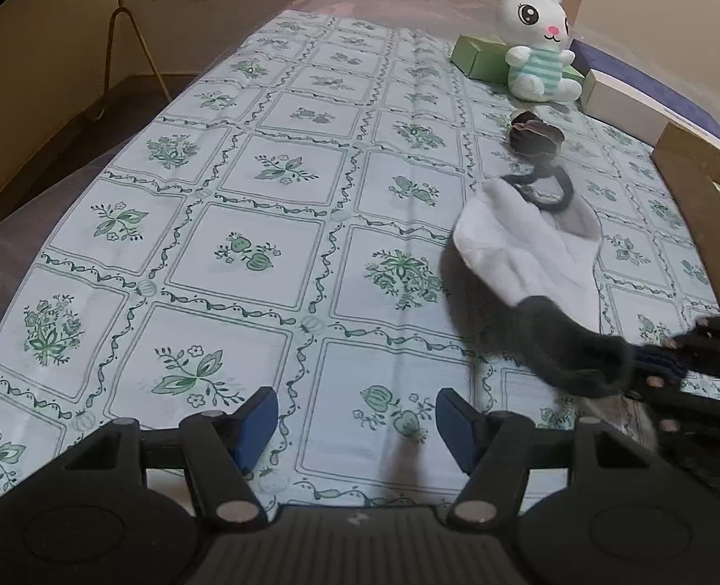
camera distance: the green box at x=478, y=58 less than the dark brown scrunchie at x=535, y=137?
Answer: Nope
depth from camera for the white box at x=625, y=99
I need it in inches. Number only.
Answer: 17.5
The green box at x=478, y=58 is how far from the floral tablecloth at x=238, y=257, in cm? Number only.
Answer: 43.6
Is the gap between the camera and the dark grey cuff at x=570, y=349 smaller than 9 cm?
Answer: Nope
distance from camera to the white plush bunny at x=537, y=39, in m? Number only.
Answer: 0.402
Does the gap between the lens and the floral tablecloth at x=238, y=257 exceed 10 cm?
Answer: Yep
